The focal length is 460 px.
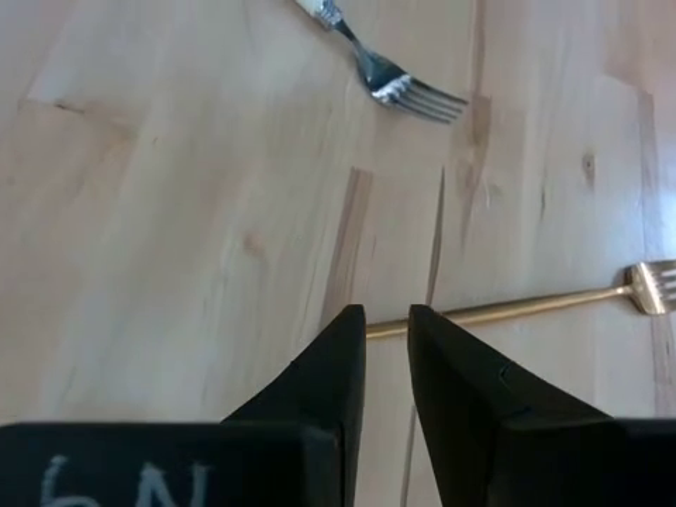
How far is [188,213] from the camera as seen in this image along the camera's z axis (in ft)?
0.592

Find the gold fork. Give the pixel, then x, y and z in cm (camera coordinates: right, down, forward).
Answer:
(566,299), at (10.8, 2.2, 21.3)

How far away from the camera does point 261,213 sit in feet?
0.617

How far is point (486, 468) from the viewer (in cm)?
6.4

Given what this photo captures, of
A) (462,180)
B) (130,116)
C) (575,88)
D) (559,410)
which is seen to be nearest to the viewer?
(559,410)

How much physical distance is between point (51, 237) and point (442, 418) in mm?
152

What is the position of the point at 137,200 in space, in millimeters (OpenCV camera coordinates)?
(-77, -20, 177)

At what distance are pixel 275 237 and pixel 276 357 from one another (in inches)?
1.87

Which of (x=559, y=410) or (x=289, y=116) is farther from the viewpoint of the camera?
(x=289, y=116)

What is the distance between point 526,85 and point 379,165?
0.106 metres

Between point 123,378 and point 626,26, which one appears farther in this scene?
point 626,26

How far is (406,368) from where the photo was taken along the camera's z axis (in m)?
0.185

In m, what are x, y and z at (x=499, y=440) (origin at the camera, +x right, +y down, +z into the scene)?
(0.022, 0.025, 0.060)

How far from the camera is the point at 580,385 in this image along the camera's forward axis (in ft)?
0.663

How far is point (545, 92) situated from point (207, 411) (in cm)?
23.4

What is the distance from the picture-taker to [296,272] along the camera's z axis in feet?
0.606

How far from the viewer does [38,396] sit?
0.496 feet

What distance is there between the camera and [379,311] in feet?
0.620
